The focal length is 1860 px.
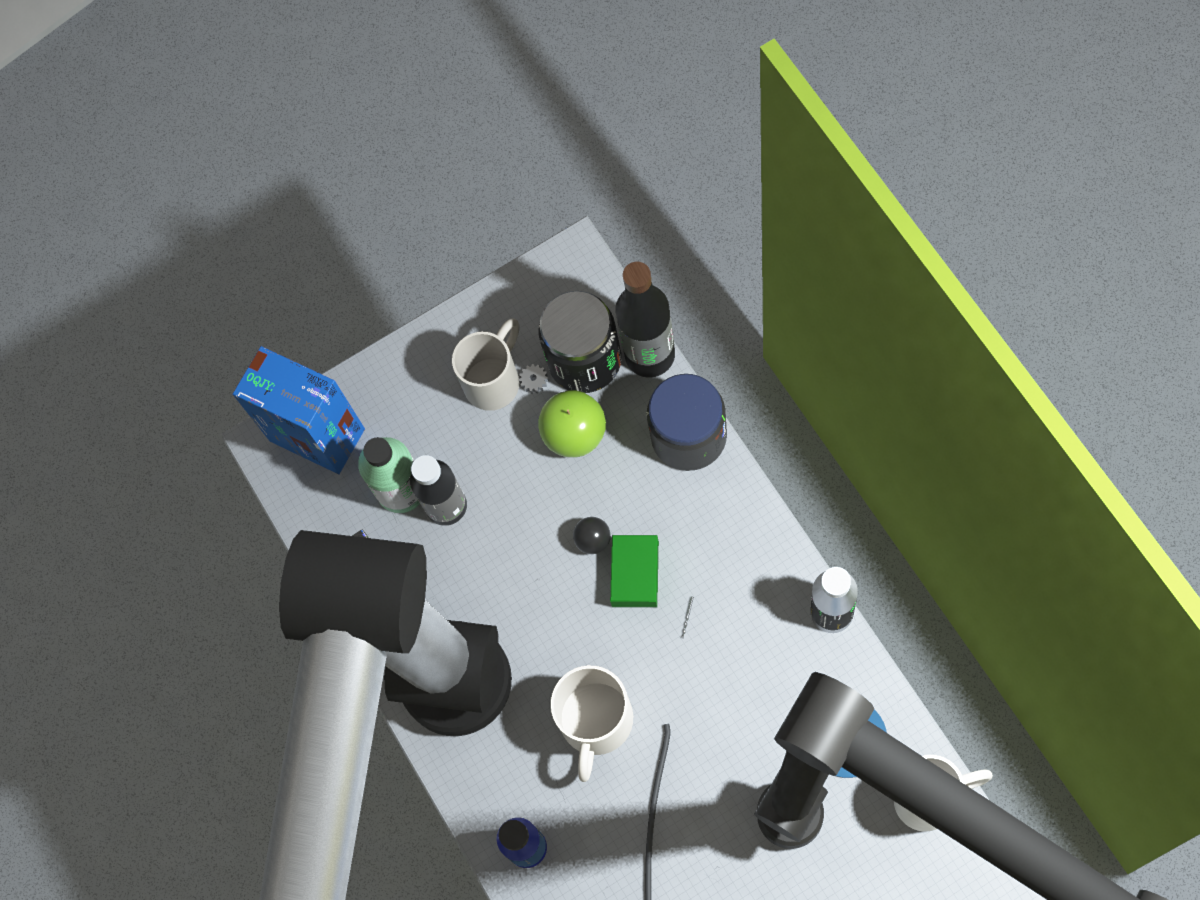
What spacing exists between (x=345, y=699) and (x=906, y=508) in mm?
1394

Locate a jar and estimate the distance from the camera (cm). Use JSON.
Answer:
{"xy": [580, 341], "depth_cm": 208.6}

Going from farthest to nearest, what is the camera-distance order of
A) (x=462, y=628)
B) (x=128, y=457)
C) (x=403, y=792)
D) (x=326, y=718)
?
(x=128, y=457)
(x=403, y=792)
(x=462, y=628)
(x=326, y=718)

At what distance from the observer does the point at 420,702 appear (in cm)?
198.0

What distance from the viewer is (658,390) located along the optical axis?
6.813 feet

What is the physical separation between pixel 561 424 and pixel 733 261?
113.0cm

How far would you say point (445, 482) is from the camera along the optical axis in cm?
205.3

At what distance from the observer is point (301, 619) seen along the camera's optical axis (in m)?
1.56

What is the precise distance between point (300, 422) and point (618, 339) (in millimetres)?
382

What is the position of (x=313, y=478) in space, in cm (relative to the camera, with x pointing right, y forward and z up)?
(-33.6, 218.5, -3.3)

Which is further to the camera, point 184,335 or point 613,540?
point 184,335

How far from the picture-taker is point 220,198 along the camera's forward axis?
3287 mm

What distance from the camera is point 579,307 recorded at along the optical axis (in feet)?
6.89

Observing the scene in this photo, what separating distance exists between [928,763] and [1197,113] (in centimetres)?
207.0

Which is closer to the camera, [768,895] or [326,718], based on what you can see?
[326,718]

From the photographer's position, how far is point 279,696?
299.1 cm

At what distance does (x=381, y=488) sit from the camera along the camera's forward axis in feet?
6.80

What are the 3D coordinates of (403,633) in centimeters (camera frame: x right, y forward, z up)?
(-16.5, 156.2, -15.4)
